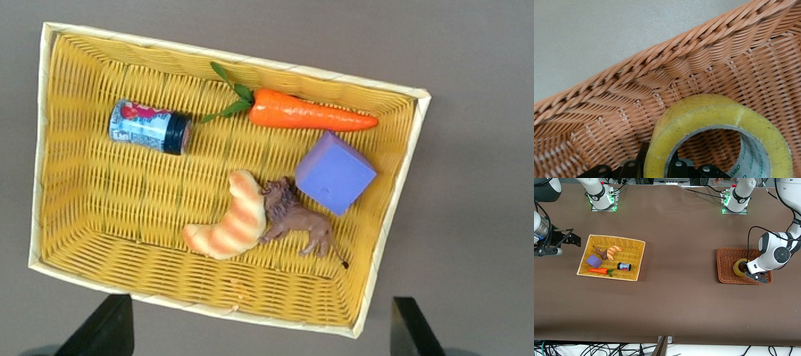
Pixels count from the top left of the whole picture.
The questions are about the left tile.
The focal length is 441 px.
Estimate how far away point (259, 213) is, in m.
0.508
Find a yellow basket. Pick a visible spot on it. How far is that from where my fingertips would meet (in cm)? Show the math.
Where the fingertips would meet: pixel (267, 306), depth ≈ 16.4 cm
Yellow basket: pixel (72, 213), depth ≈ 53.0 cm
Forward = object depth − fingertip depth = 53.0 − 16.4 = 36.6 cm
Right of the fingertips ≈ -26.0 cm
Down from the fingertips ≈ 2.1 cm
Distance = √(forward² + right² + down²) = √(36.6² + (-26.0)² + 2.1²) = 44.9 cm
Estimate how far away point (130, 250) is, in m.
0.541
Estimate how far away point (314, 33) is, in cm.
49.3
